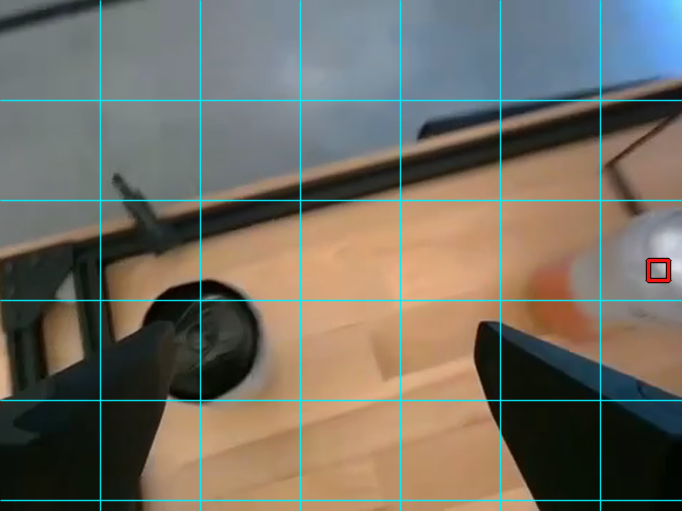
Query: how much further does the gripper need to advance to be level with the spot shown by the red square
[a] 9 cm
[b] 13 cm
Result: b
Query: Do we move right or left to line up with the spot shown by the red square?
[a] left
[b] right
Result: b
